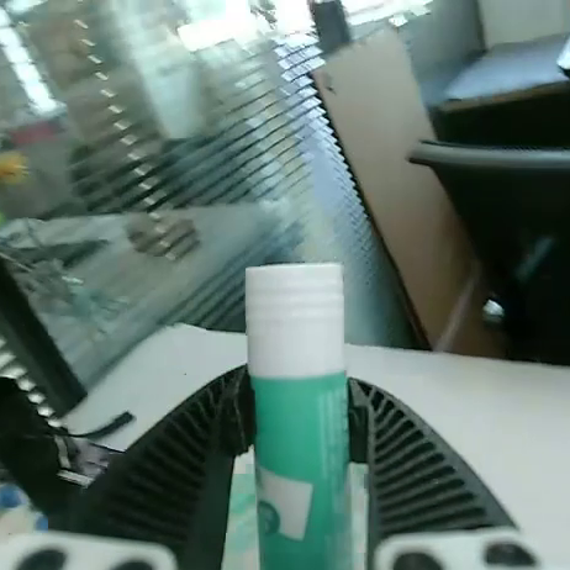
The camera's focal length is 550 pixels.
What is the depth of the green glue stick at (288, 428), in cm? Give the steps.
Actual size: about 2.0 cm
Edges: (256, 430), (346, 427)
Size in pixels = sqrt((346 - 256)^2 + (430 - 427)^2) = 90 px
Distance = focal length * actual size / size in pixels = 550 * 2.0 / 90 = 12.2 cm
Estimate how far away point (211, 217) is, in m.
0.94
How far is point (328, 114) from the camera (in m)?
1.05
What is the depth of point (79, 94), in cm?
75.6
